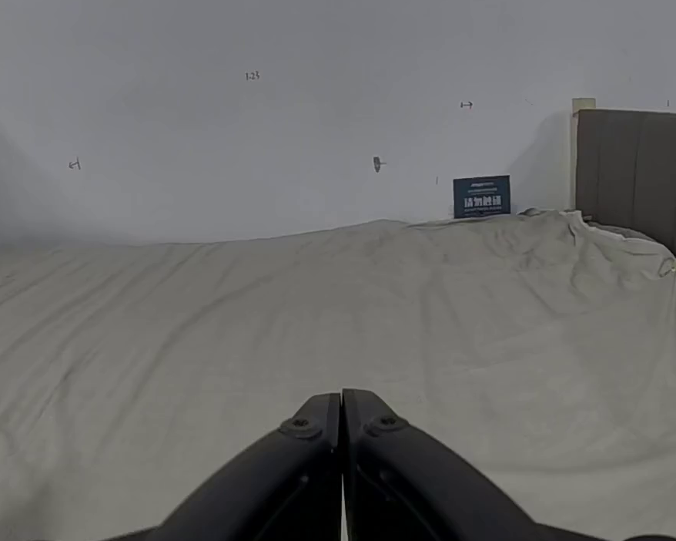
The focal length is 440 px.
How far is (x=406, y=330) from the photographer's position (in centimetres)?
65.7

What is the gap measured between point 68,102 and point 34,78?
17.9 centimetres

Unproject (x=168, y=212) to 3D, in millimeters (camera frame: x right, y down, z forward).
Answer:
(-530, -170, 1291)

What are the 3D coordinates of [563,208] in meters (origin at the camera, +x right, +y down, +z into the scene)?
(0.709, -0.178, 1.245)

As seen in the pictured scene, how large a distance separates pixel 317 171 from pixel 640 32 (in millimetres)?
1142

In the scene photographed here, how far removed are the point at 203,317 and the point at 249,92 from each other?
2.365ft

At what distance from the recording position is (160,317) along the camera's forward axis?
0.753 meters

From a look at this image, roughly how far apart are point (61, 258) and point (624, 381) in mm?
1366

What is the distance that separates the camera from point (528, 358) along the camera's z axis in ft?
1.797

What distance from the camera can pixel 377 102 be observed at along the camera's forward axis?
1.160 meters

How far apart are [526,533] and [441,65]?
1.252 metres

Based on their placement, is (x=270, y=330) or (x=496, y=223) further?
(x=496, y=223)

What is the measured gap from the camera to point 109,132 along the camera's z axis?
47.67 inches

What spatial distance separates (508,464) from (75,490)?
44.3cm

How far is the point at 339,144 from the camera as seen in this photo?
120.5cm

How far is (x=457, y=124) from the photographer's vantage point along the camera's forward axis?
117.3 centimetres

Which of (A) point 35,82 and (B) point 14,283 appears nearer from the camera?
(B) point 14,283

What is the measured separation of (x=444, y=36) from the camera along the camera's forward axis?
1.085 metres

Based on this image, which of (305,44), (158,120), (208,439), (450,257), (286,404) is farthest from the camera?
(158,120)

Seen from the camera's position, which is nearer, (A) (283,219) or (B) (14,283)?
(B) (14,283)

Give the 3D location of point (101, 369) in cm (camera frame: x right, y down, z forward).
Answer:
(-35.2, 15.7, 59.1)

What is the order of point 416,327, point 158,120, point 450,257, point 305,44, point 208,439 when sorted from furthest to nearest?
point 158,120 > point 305,44 > point 450,257 > point 416,327 > point 208,439

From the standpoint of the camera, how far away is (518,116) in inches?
45.53
